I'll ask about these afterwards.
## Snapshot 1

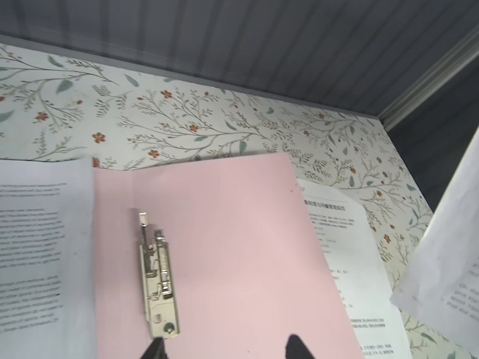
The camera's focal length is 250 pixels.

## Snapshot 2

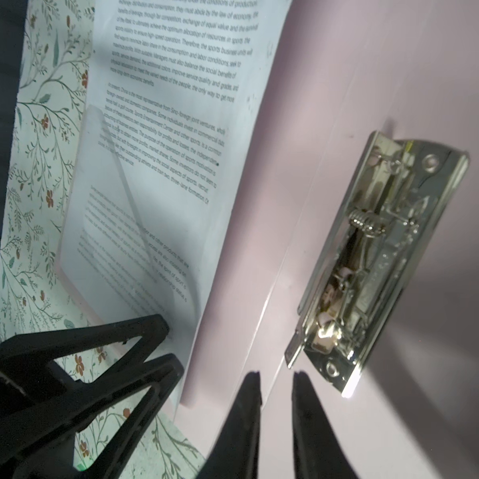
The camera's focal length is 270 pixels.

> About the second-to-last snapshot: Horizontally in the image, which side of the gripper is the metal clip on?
Left.
